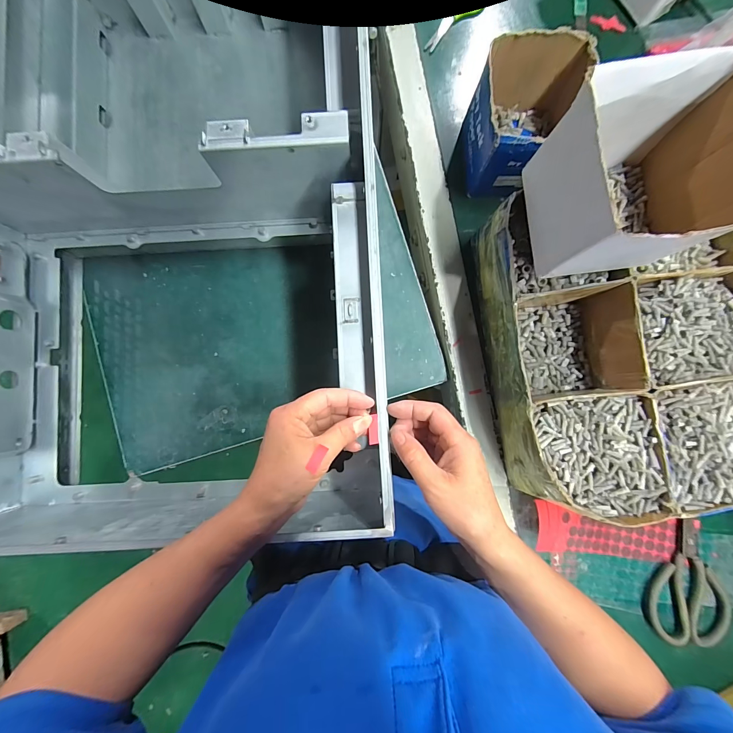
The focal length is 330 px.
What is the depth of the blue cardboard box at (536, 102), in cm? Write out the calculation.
Edge pixels: (570, 28), (466, 194)
Real size ≈ 26.5 cm
Size in pixels = sqrt((570 - 466)^2 + (194 - 28)^2) = 196 px
Depth = focal length * real size / size in pixels = 330 * 26.5 / 196 = 44.6 cm
